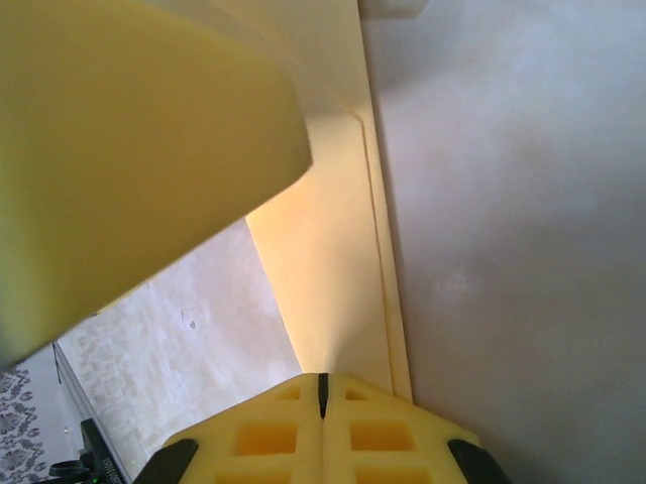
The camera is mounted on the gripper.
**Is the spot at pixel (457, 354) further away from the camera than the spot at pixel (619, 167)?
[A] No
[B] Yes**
B

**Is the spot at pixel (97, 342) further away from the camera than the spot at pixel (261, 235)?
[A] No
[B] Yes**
B

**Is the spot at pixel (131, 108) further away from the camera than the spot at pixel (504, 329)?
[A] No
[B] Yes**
A

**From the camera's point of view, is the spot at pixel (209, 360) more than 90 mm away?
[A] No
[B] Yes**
B

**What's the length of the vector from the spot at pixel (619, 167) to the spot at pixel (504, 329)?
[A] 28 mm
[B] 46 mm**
A

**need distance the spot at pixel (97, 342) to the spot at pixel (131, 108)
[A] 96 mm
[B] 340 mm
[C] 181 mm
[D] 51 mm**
B

